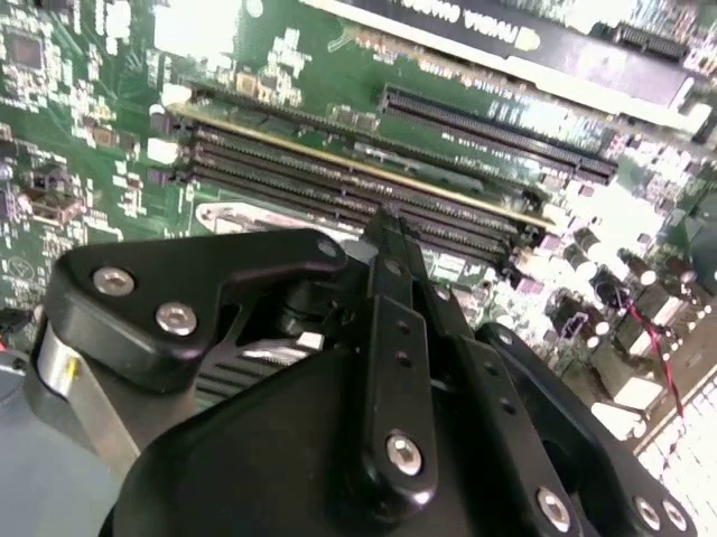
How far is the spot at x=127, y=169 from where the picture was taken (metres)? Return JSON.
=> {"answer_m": 0.183}
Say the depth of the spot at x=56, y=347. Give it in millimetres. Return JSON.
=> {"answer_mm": 72}
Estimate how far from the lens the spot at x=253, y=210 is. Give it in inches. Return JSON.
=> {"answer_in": 7.3}
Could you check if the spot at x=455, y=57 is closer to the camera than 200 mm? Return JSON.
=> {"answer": true}
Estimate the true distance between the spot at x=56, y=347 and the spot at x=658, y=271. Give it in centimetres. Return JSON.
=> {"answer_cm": 21.4}
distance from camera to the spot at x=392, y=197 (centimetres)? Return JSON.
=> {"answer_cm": 18.0}
